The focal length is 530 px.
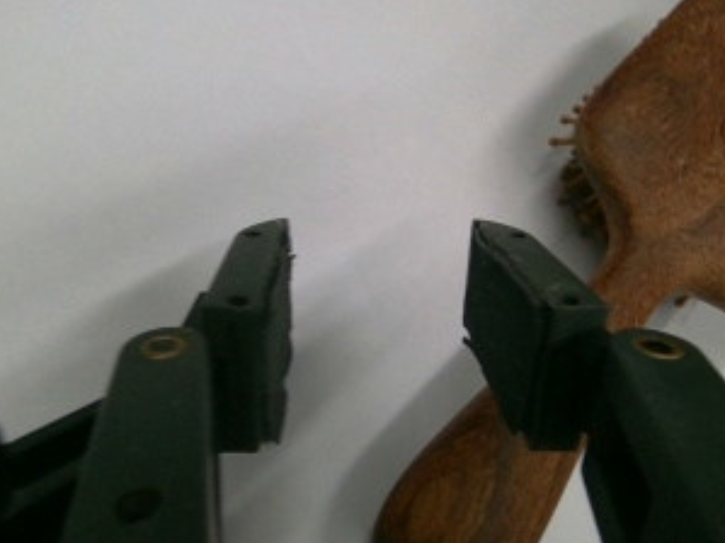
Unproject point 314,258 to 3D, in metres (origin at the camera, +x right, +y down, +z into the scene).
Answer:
(-0.013, -0.004, 0.138)

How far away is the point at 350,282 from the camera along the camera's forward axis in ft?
0.459

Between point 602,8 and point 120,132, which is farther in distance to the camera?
point 602,8

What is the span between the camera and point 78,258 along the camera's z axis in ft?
0.379

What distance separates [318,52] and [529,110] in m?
0.081

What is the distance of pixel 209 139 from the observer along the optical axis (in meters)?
0.139

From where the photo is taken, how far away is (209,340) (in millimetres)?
74

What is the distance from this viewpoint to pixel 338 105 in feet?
0.526

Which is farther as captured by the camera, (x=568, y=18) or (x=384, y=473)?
(x=568, y=18)

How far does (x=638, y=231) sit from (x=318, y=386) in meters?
0.093

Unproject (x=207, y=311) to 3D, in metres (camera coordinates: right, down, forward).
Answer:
(-0.022, 0.006, 0.074)

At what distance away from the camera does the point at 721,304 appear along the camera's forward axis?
0.488 feet

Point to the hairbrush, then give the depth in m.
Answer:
[716, 180], 0.147 m

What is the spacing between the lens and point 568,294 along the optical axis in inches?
3.16

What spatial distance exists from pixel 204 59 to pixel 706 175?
0.471 feet

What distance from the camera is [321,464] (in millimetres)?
120

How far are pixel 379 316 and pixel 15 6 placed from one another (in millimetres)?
124

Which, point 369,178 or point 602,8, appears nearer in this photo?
point 369,178
